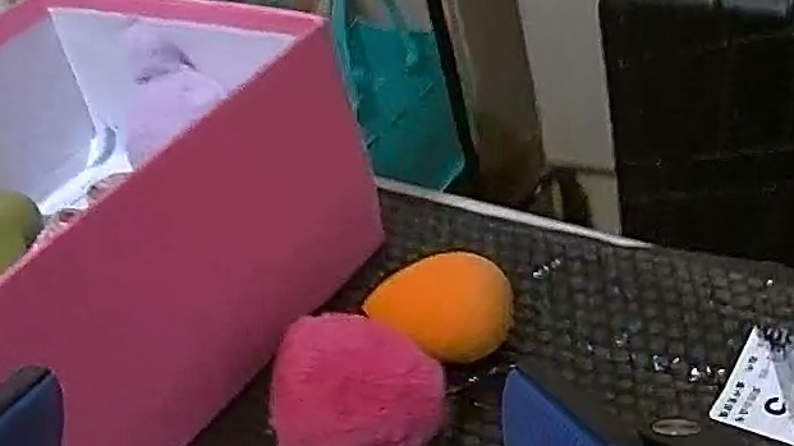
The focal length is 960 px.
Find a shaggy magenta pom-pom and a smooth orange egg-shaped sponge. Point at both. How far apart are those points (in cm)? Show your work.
Shaggy magenta pom-pom: pixel (358, 392), depth: about 30.2 cm
Smooth orange egg-shaped sponge: pixel (441, 303), depth: about 32.5 cm
Difference in the image plane: about 4.0 cm
Depth difference = 32.5 - 30.2 = 2.3 cm
Distance = sqrt(difference in the image plane^2 + depth difference^2) = sqrt(4.0^2 + 2.3^2) = 4.6 cm
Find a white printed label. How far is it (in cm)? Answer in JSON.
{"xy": [786, 390], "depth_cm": 27.3}
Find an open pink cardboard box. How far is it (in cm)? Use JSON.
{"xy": [166, 256], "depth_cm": 31.8}
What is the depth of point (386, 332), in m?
0.318
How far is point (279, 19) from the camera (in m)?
0.373
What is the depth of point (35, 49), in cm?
49.2
